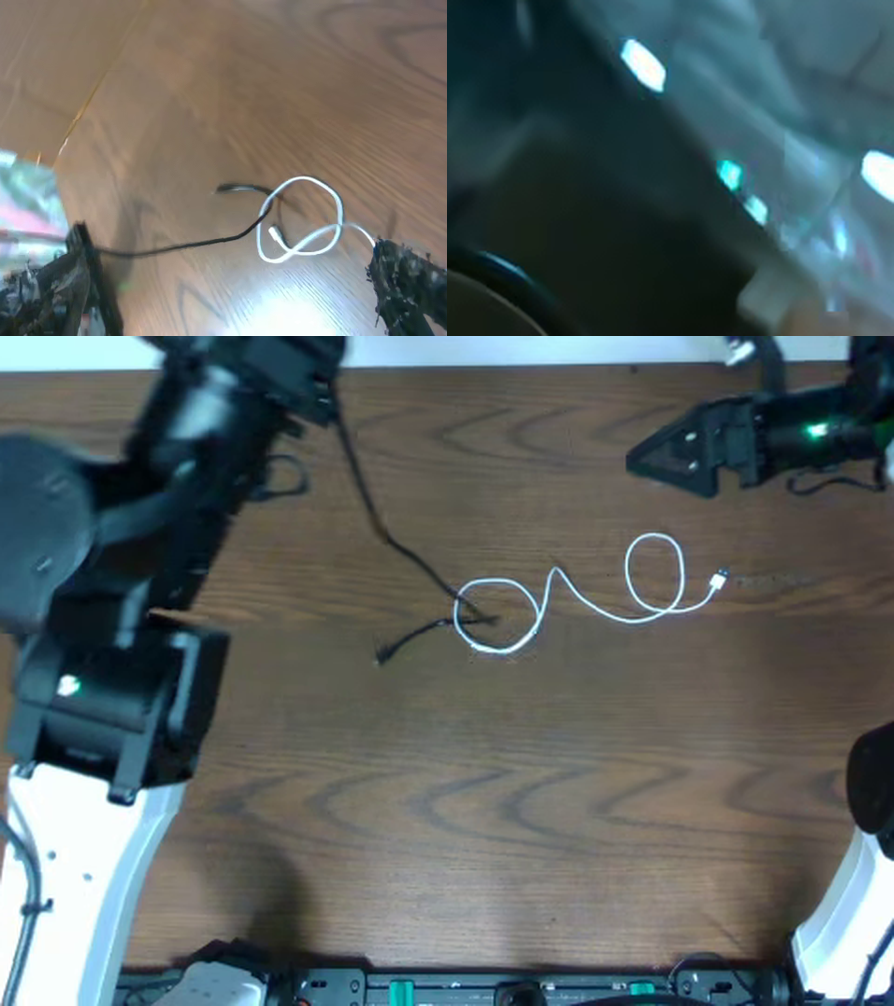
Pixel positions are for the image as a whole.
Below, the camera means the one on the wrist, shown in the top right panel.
Determine whether the surface at (855, 331) is positioned farther from the camera than the surface at (804, 289). Answer yes or no.
Answer: No.
Judging from the image, how far is the surface at (855, 331) from the surface at (774, 263) in centimeters?
Answer: It's about 18.5cm.
does the surface at (659, 237) sit closer to the lens than the surface at (774, 263) does
Answer yes or no.
Answer: Yes.
